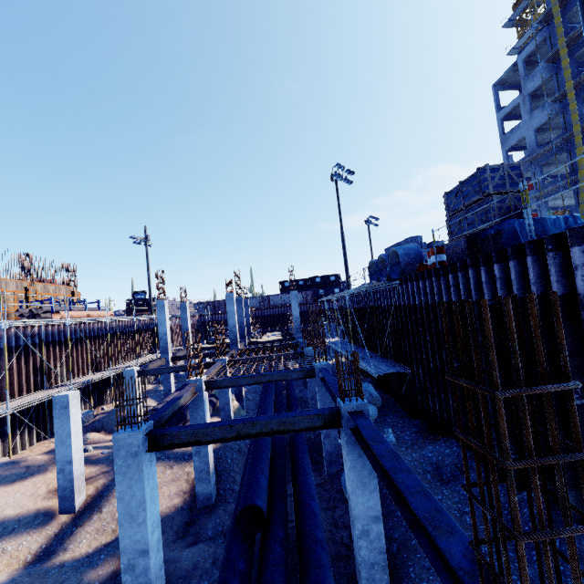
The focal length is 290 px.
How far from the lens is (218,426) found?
6.50 metres

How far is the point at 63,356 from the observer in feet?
61.7

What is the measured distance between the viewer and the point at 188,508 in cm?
1101

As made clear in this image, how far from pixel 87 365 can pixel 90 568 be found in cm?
1547

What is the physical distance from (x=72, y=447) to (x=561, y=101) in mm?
45465

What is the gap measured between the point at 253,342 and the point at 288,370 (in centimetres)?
1515

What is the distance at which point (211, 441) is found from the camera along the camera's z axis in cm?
660

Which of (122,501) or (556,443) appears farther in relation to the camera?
(122,501)

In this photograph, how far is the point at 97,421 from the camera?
1858 centimetres

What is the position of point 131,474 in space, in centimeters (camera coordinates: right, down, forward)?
(-342, 391, 624)

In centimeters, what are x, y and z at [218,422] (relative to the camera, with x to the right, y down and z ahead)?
(-169, 300, 670)

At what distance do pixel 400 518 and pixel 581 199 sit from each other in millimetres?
30853

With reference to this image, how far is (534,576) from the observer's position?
18.5 ft

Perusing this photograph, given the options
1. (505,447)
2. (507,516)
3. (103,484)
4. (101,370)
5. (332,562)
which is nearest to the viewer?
(505,447)

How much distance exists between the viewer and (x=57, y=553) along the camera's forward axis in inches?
369

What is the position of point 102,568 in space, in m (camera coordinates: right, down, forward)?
(-5.68, 8.28, 8.76)

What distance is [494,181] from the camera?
865cm

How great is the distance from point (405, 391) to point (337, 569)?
8250 millimetres

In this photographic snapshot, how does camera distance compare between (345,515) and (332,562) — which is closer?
(332,562)

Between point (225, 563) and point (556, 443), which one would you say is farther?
point (225, 563)

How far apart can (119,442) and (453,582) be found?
20.7ft

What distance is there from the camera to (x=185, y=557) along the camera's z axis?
339 inches

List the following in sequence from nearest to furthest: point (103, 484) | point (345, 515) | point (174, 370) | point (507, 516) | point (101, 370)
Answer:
1. point (507, 516)
2. point (345, 515)
3. point (103, 484)
4. point (174, 370)
5. point (101, 370)
